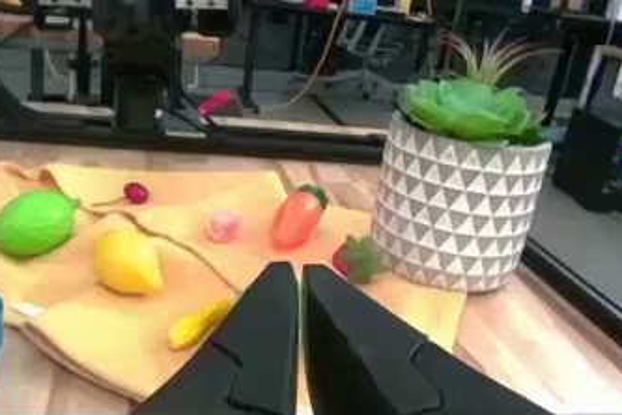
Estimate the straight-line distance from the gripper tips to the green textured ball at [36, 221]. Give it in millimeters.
around 385 mm
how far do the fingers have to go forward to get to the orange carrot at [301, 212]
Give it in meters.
around 0.395 m
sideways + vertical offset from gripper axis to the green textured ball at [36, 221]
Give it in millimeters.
174 mm to the left, then 128 mm down
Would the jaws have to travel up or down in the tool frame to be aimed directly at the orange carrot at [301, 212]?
down
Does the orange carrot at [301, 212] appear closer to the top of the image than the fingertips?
yes
